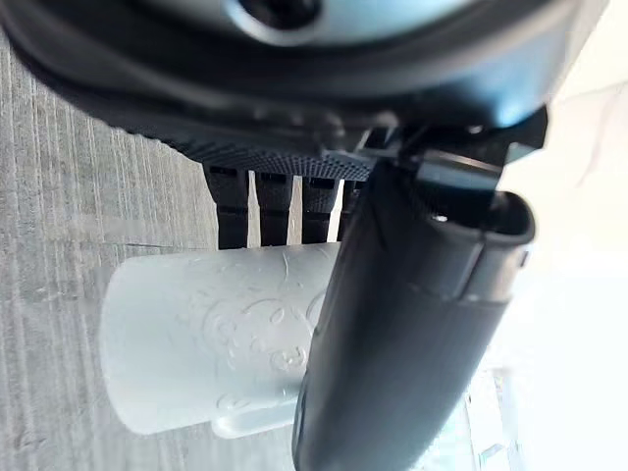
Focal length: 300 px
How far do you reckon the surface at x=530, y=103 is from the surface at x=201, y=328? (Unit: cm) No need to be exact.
Best guess: 11 centimetres.

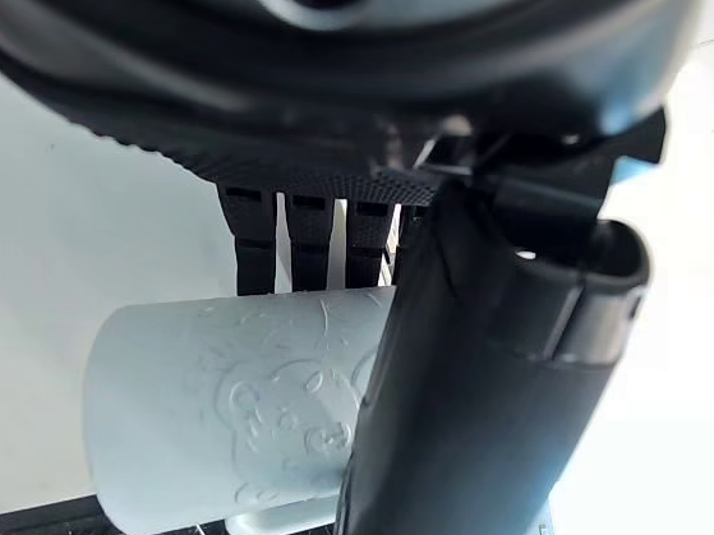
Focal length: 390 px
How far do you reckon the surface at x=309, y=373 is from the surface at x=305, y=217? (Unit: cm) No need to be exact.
Best guess: 5 centimetres.

